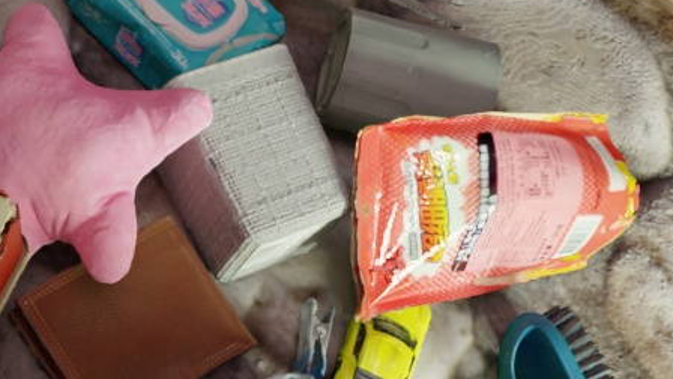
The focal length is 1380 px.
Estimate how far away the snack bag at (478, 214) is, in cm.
87.4
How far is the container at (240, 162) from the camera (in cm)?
86.6
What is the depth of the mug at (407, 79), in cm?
91.7
